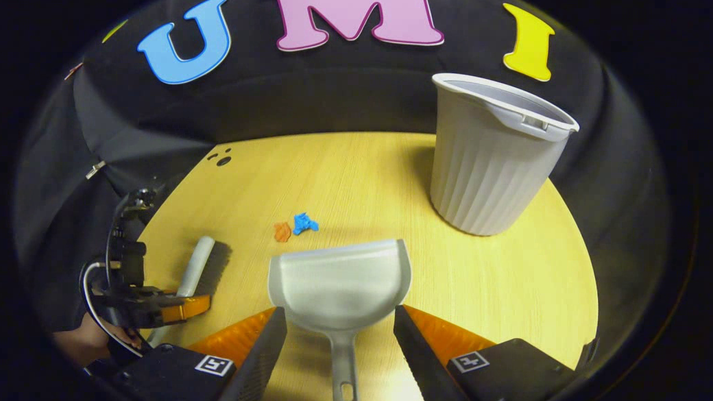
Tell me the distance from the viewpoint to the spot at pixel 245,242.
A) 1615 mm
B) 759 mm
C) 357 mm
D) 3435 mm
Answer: C)
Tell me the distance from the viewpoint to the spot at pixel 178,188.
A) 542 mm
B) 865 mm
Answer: A)
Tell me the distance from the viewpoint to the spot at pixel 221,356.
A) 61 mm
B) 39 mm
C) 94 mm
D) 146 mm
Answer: A)
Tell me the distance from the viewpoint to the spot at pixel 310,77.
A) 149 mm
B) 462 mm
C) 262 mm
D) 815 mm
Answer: B)
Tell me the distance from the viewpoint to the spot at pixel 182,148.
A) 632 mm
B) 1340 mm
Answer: A)
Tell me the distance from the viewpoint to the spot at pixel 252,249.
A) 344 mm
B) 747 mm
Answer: A)
